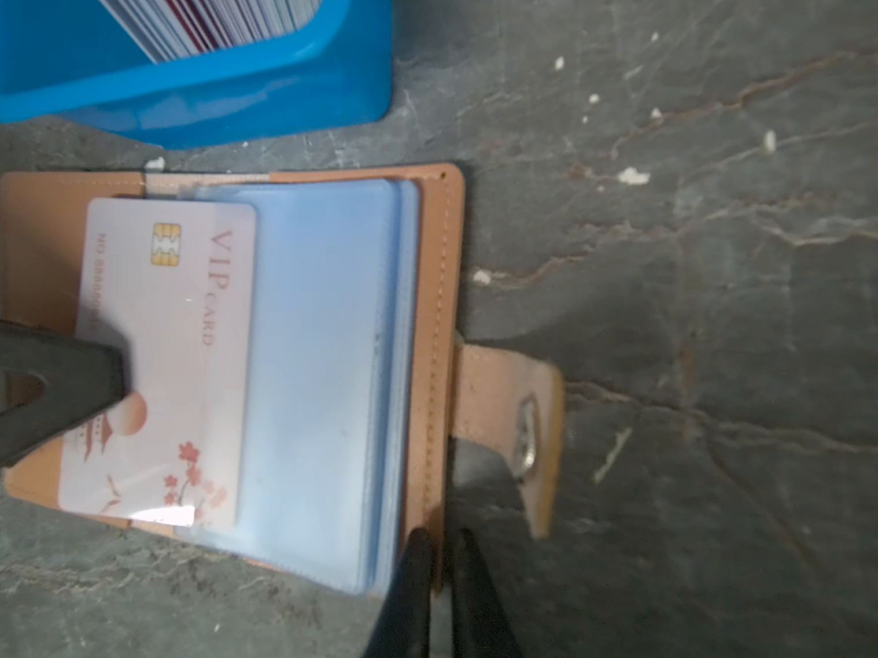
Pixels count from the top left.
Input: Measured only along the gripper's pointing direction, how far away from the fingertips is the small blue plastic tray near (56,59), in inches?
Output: 2.0
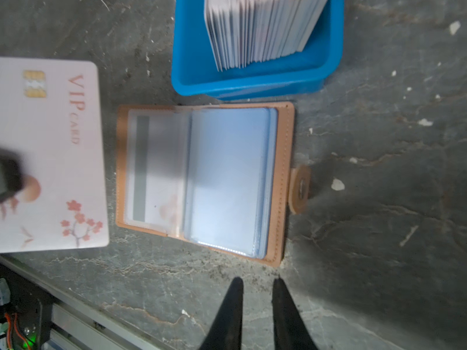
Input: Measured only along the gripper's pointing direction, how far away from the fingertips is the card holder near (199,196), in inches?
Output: 2.7
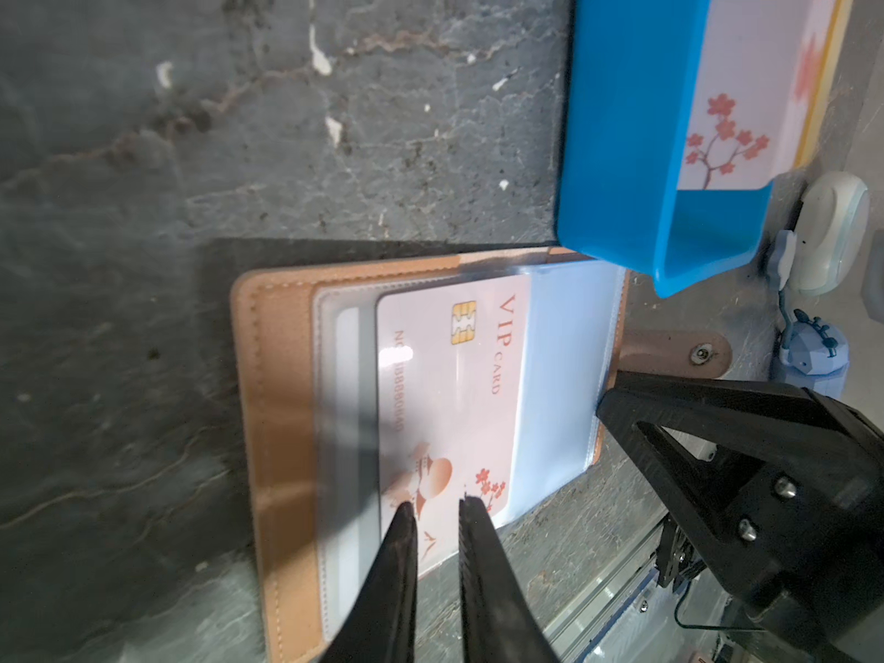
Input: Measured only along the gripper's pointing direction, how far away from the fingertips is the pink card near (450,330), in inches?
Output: 1.1
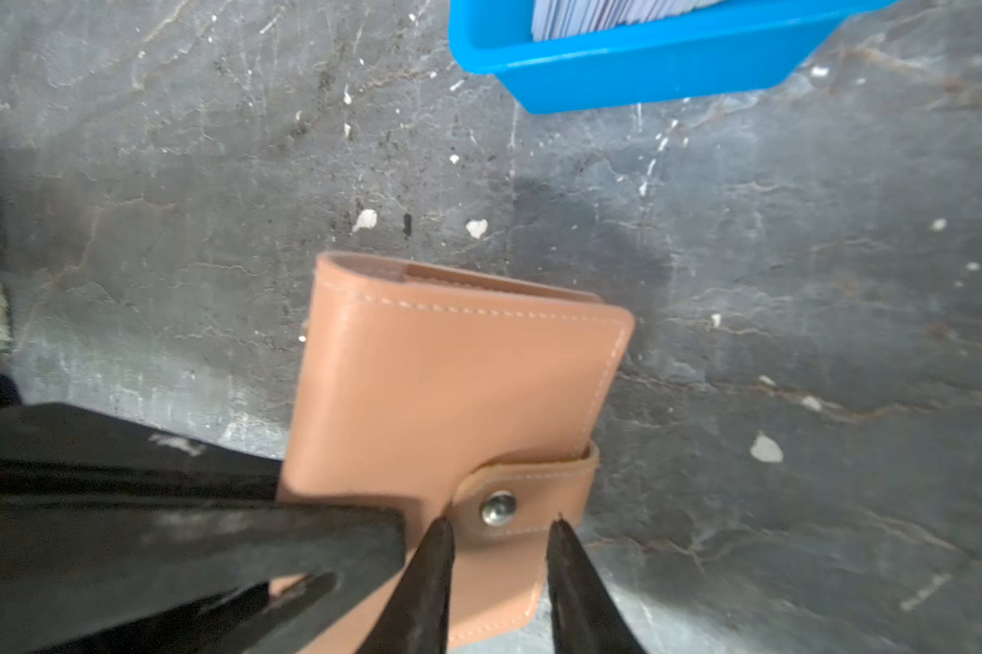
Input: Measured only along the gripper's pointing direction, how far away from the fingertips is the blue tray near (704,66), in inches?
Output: 2.0
